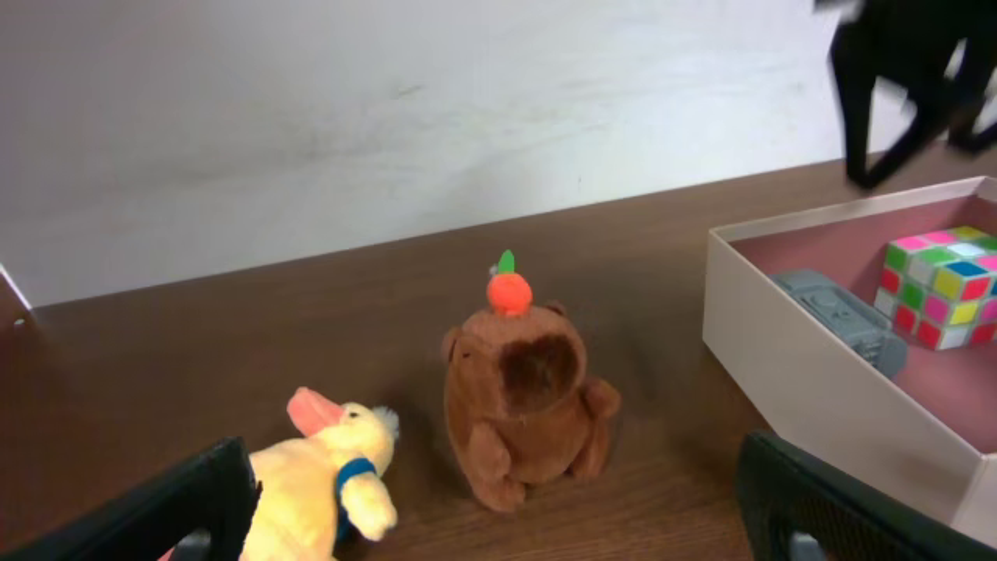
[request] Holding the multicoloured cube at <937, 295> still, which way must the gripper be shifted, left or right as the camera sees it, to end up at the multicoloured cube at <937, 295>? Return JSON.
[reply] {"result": "right"}
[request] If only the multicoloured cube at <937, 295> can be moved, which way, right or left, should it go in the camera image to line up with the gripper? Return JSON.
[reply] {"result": "left"}
